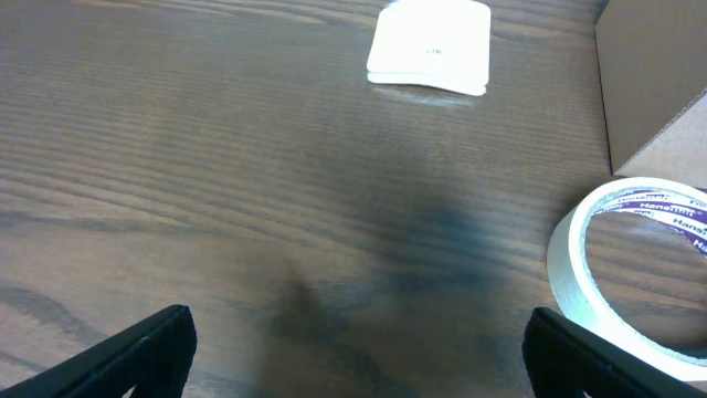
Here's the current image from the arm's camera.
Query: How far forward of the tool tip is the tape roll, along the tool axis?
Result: 8.8 cm along the approach axis.
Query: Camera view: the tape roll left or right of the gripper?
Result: I'd say right.
